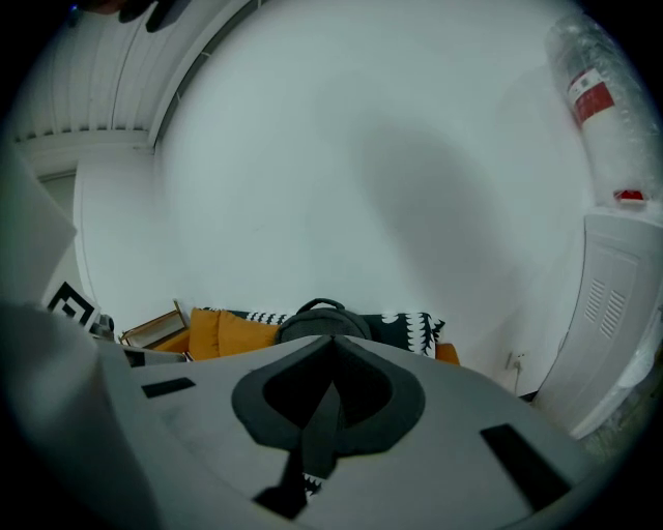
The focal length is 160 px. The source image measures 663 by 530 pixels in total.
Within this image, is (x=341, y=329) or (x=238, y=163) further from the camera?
(x=238, y=163)

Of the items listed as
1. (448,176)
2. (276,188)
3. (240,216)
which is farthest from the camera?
(240,216)

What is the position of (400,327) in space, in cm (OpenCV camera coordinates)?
(19.1, 18.2, 39.4)

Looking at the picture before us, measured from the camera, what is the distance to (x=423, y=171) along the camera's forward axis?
29.8 cm

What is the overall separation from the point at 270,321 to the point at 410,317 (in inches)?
21.09

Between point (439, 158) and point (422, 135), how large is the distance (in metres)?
0.07

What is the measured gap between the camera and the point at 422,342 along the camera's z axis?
0.35m

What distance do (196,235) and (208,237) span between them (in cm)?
19.2

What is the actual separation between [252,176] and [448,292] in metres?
0.73

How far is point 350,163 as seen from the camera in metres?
0.36

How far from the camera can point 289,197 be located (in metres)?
0.46

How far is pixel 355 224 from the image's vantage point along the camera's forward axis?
40.2cm

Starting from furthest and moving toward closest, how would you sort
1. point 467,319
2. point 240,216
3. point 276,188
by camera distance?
point 240,216 > point 276,188 > point 467,319

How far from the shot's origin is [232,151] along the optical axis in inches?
20.11

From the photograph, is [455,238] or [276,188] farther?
[276,188]

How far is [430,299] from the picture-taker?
375 millimetres

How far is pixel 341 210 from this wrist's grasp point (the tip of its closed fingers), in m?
0.36

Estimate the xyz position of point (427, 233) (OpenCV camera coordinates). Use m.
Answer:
(0.229, -0.069, 0.337)

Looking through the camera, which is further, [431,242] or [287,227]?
[287,227]

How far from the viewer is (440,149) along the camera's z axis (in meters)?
0.27

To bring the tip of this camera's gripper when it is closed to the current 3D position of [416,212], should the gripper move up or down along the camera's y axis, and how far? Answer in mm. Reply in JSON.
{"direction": "up", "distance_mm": 170}

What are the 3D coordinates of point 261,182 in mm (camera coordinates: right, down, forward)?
(-247, -281, 491)

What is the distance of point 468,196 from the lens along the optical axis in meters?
0.27

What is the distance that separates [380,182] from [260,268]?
0.54m

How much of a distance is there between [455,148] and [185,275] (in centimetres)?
177.4

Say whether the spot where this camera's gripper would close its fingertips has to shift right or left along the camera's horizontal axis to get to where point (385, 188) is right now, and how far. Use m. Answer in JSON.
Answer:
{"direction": "right", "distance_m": 0.138}

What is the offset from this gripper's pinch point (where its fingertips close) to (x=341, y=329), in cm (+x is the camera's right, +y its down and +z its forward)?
(2.9, 10.1, 23.1)
